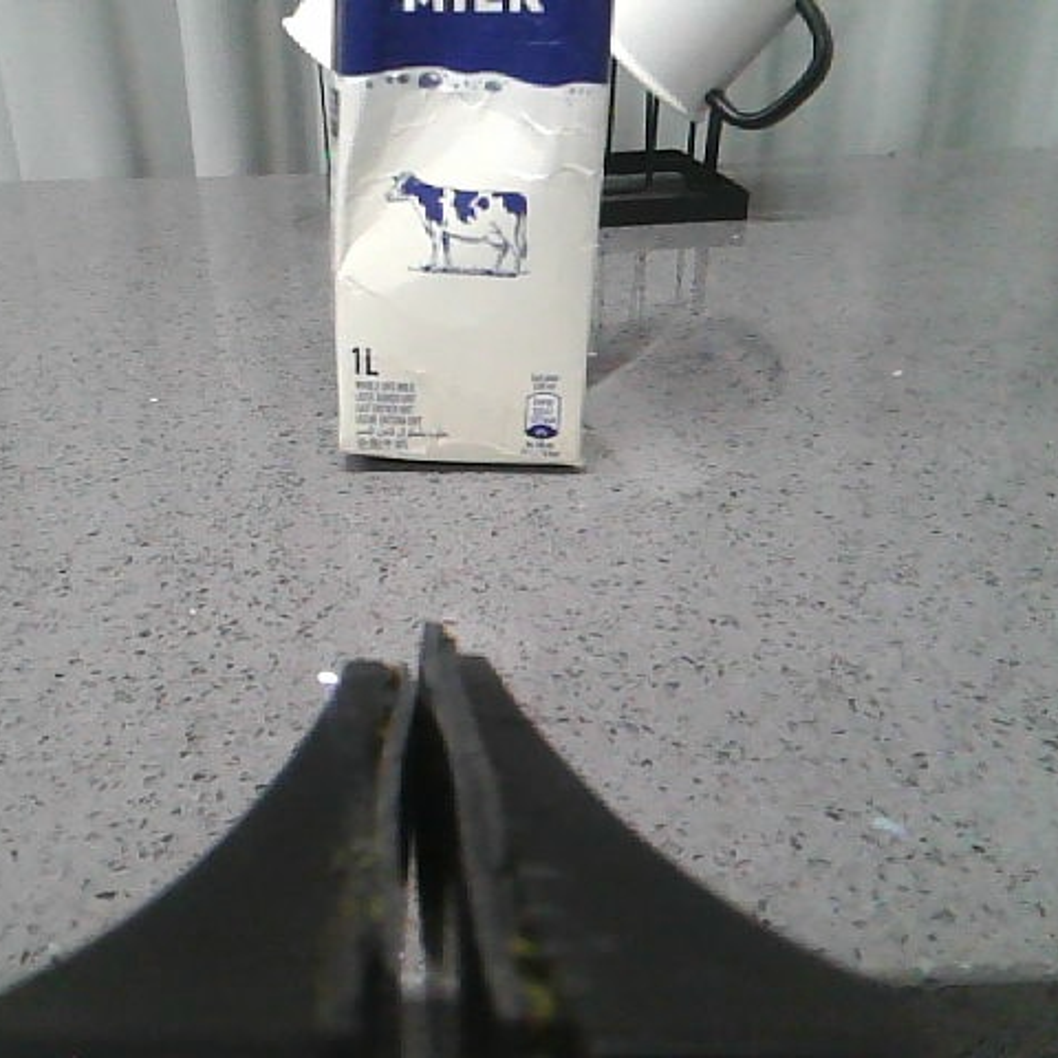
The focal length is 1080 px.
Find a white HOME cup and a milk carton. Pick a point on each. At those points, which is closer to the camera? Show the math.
White HOME cup: at (684, 45), depth ≈ 52.6 cm
Milk carton: at (474, 100), depth ≈ 27.9 cm
Compare the depths: 27.9 < 52.6
Answer: milk carton
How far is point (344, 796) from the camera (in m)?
0.09
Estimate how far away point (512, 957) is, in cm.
6.6
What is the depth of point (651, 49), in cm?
52.7
